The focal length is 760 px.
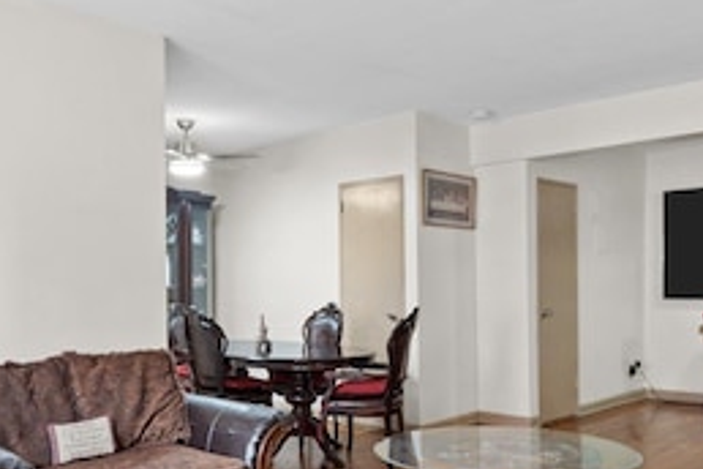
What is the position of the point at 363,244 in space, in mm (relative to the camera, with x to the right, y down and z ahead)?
(74, 93, 6111)

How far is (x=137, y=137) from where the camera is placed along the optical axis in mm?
3967

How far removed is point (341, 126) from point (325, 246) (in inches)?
39.2

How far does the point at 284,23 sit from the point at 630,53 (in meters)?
2.02

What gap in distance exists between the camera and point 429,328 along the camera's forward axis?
5859mm

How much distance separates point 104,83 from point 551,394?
4273 millimetres

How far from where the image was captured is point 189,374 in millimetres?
5017

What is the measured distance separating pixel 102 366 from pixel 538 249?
12.9ft

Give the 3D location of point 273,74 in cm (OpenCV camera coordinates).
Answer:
(-51, -98, 485)

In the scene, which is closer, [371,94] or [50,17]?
[50,17]

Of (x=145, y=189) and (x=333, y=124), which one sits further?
(x=333, y=124)

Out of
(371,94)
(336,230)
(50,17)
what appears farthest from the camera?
(336,230)

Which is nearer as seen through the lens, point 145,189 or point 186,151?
point 145,189

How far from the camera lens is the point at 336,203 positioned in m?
6.37

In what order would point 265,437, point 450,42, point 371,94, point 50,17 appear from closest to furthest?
point 265,437
point 50,17
point 450,42
point 371,94

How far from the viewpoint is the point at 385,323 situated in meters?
5.89

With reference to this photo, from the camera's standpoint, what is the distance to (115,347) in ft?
12.5

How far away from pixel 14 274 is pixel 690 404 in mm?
5986

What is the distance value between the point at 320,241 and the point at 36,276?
126 inches

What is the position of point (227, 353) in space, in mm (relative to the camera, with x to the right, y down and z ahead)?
(-822, 782, 4869)

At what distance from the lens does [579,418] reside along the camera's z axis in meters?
6.46

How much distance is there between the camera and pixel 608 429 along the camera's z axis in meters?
5.95

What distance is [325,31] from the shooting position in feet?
13.5
